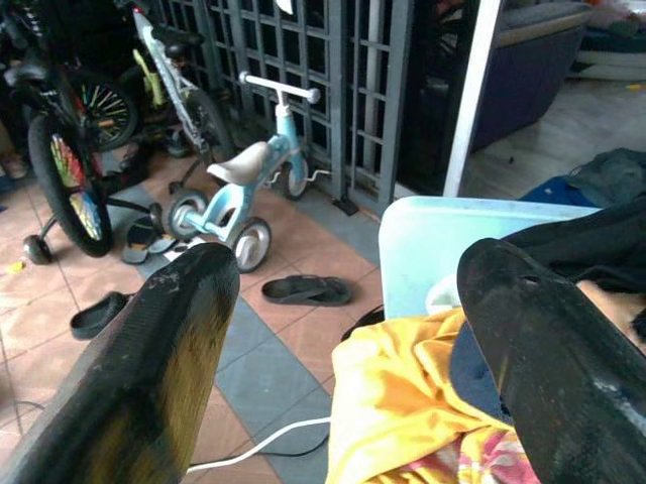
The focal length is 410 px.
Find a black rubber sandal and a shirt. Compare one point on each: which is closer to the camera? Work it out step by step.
Black rubber sandal: at (305, 290), depth ≈ 107.4 cm
Shirt: at (404, 404), depth ≈ 24.5 cm
Compare the depths: 24.5 < 107.4
Closer to the camera: shirt
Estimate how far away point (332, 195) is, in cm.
134.7
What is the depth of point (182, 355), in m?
0.065
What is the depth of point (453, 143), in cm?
109.8
